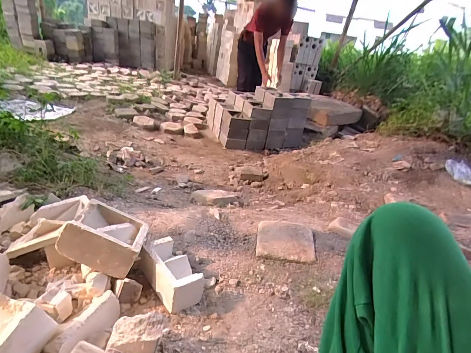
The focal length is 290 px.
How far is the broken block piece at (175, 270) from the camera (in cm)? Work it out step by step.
Opposite edges: (146, 242), (189, 307)
True size ≈ 23.5 cm
Size in pixels = √((189 − 146)² + (307 − 242)²) = 78 px
Depth = focal length × true size ÷ size in pixels = 290 × 23.5 ÷ 78 = 87.4 cm
